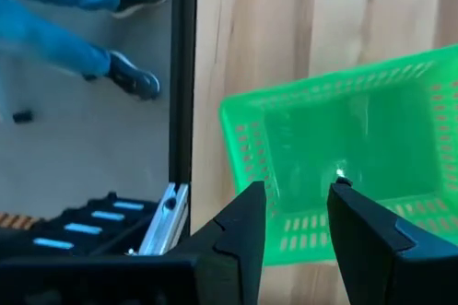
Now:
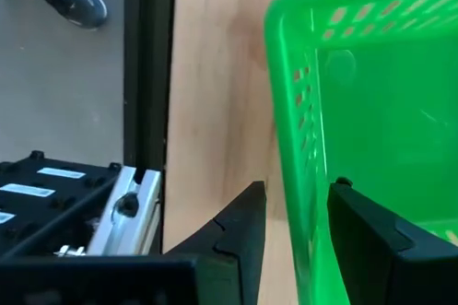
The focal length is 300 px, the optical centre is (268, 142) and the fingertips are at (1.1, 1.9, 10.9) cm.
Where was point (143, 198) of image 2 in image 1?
[178, 199]
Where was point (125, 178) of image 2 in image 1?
[169, 189]
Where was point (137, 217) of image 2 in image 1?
[174, 210]
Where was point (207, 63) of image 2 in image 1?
[211, 123]
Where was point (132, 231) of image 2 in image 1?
[170, 220]
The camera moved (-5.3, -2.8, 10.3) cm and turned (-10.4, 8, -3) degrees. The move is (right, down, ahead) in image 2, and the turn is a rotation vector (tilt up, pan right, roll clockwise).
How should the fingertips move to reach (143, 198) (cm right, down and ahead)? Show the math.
In image 1: (178, 199)
Lens distortion: small
Corrected for the turn = (178, 199) rotated by (10.4, -8, 3) degrees = (130, 139)
Shift in y = 139 - 198 = -59 px
Pixels from centre = 139 - 142 = -3 px
Depth = (focal length * move down - pixels from centre * move ahead) / shift = (300 * (-2.8) - (-3) * 10.3) / (-59) = (-840 - (-30.9)) / (-59) = -809.1 / (-59) = 13.7 cm
Right of the camera = (x - centre x) * depth / focal length = (143 - 268) * 13.7 / 300 = -5.7 cm
Down from the camera = (y - centre y) * depth / focal length = (198 - 142) * 13.7 / 300 = 2.6 cm
From the fingertips = (right, down, depth) - fingertips = (-5.7, 2.6, 13.7) - (1.1, 1.9, 10.9) = (-6.8, 0.7, 2.8) cm
Would the fingertips close on that exact spot? no
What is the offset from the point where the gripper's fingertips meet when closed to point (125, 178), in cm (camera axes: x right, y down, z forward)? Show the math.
In image 1: (169, 189)
Lens distortion: small
Corrected for the turn = (169, 189) rotated by (10.4, -8, 3) degrees = (120, 129)
Shift in y = 129 - 178 = -49 px
Pixels from centre = 129 - 142 = -13 px
Depth = (focal length * move down - pixels from centre * move ahead) / shift = (300 * (-2.8) - (-13) * 10.3) / (-49) = (-840 - (-133.9)) / (-49) = -706.1 / (-49) = 14.4 cm
Right of the camera = (x - centre x) * depth / focal length = (125 - 268) * 14.4 / 300 = -6.9 cm
Down from the camera = (y - centre y) * depth / focal length = (178 - 142) * 14.4 / 300 = 1.7 cm
From the fingertips = (right, down, depth) - fingertips = (-6.9, 1.7, 14.4) - (1.1, 1.9, 10.9) = (-8.0, -0.2, 3.5) cm
Would the fingertips close on that exact spot? no
